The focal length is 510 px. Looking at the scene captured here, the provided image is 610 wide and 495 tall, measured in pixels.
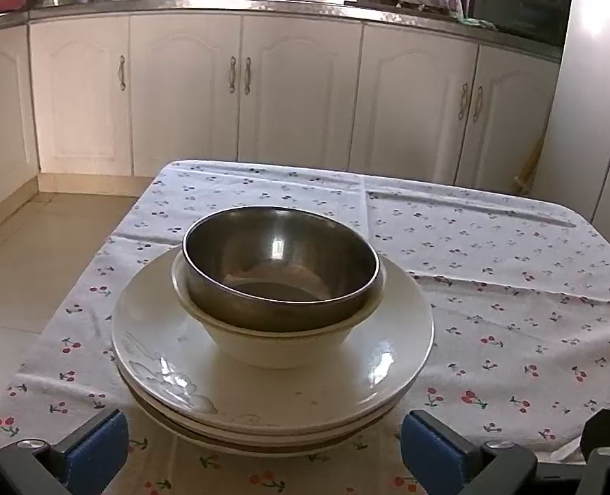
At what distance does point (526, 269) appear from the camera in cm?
44.6

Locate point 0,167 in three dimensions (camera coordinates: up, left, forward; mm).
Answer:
(287, 970, 1503)

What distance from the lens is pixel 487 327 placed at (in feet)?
1.16

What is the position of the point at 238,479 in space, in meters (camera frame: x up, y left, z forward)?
(-0.103, 0.029, 0.220)

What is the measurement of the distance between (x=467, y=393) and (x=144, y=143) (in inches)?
58.75

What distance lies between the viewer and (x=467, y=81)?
4.769 ft

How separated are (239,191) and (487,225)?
0.839ft

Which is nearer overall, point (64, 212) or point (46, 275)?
point (46, 275)

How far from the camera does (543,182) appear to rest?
52.28 inches

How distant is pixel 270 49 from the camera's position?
1458mm

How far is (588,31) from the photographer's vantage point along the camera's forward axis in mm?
1040

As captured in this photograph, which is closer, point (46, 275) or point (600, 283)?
point (600, 283)

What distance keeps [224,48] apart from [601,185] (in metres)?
1.06

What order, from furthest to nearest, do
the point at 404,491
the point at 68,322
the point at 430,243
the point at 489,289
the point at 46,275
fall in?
the point at 46,275 > the point at 430,243 > the point at 489,289 > the point at 68,322 > the point at 404,491

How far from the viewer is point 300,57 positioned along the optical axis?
4.808 feet

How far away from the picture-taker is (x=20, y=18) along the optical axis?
1388mm

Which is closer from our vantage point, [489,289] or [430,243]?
[489,289]

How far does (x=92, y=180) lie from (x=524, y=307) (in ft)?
5.12

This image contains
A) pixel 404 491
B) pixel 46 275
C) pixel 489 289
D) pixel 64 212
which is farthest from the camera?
pixel 64 212

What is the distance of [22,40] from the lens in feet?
4.88

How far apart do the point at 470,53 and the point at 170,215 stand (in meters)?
1.25

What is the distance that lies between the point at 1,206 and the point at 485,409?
1.70 m

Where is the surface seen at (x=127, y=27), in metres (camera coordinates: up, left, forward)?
(0.677, 0.516, 1.438)
